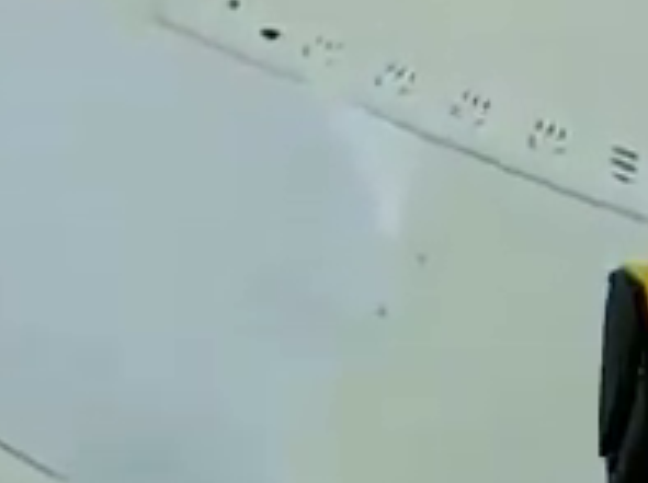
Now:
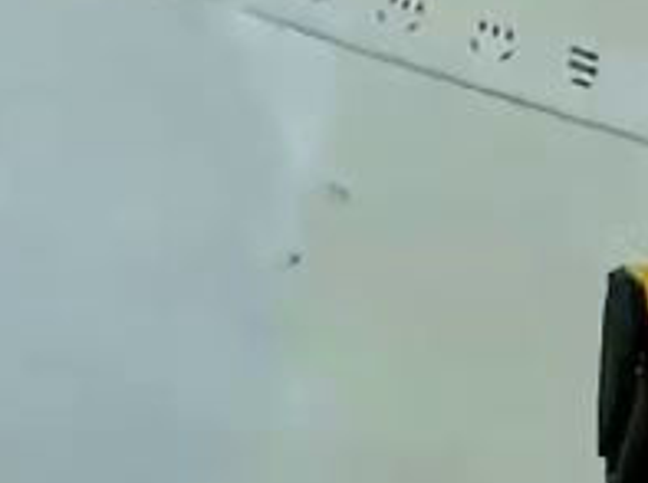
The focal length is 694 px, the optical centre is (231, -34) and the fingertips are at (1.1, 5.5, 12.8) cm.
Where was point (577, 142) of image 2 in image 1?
[613, 229]
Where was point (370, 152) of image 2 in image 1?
[442, 228]
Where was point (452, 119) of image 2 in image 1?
[509, 205]
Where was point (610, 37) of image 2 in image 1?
out of view
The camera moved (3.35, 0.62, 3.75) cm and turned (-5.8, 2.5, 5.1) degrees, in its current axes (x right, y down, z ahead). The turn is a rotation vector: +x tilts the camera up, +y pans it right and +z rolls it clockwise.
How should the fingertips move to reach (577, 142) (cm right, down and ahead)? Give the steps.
Same point in image 1: (613, 229)
Lens distortion: too large to triangulate
Depth by eye ≈ 23.4 cm
Right of the camera ≈ 13.1 cm
Down from the camera ≈ 6.7 cm
From the fingertips = (right, down, depth) - fingertips = (13.1, 6.7, 23.4) - (1.1, 5.5, 12.8) = (12.0, 1.2, 10.6) cm
Would the fingertips close on that exact spot? no
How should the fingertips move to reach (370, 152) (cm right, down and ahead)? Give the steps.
Same point in image 1: (442, 228)
Lens distortion: too large to triangulate
Depth by eye ≈ 23.4 cm
Right of the camera ≈ 4.8 cm
Down from the camera ≈ 6.5 cm
From the fingertips = (right, down, depth) - fingertips = (4.8, 6.5, 23.4) - (1.1, 5.5, 12.8) = (3.7, 1.0, 10.6) cm
Would the fingertips close on that exact spot? no
